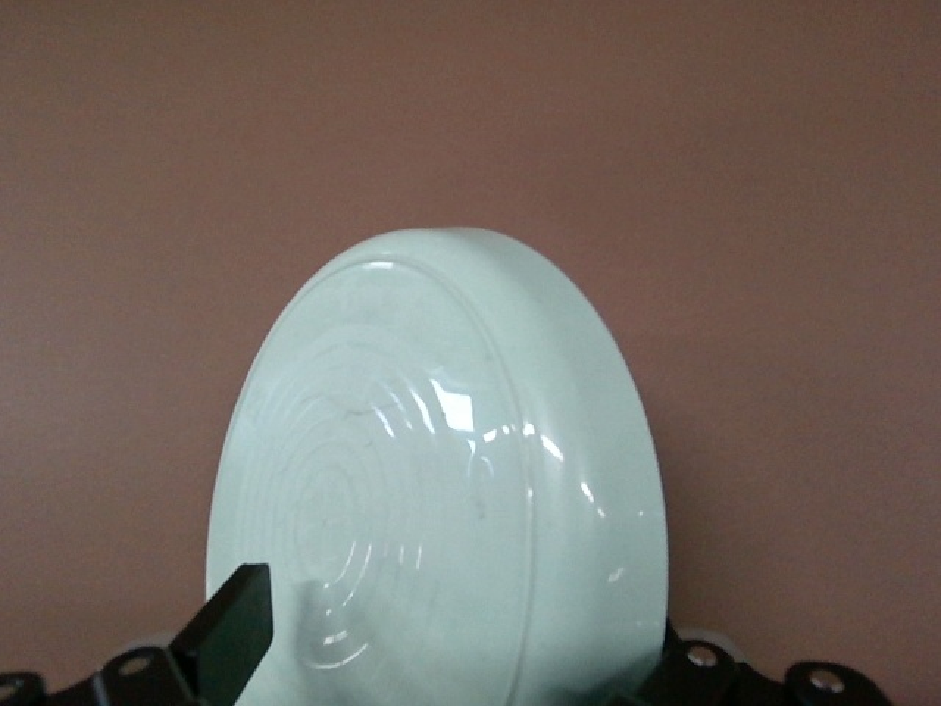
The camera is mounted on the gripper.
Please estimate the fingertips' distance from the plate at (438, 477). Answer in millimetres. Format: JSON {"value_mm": 58}
